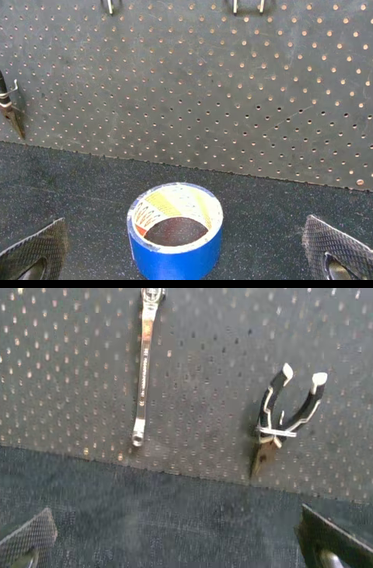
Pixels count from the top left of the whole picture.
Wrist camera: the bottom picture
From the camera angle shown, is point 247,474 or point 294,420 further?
point 247,474

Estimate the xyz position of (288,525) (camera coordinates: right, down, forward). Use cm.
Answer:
(12.7, 12.2, 32.2)

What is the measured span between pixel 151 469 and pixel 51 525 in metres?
0.276

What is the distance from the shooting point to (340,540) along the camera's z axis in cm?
7.3

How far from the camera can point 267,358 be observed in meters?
0.307

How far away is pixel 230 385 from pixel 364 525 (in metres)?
0.256

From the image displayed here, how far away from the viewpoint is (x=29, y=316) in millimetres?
292

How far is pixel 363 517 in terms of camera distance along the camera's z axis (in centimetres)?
35.8

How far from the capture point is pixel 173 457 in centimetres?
36.3

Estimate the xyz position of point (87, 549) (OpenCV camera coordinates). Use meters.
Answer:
(-0.100, 0.122, 0.246)

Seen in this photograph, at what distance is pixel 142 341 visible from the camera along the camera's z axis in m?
0.285

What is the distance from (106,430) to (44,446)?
0.341 ft

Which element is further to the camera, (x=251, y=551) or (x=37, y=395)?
(x=37, y=395)

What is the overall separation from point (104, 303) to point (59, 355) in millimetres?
88

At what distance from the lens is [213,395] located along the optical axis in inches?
12.84

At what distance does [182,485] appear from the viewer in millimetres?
354

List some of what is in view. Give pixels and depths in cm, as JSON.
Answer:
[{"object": "black-handled pliers", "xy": [303, 412], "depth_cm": 29.1}, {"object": "hanging wrench", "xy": [145, 366], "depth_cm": 30.1}]

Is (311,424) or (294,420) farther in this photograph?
(311,424)
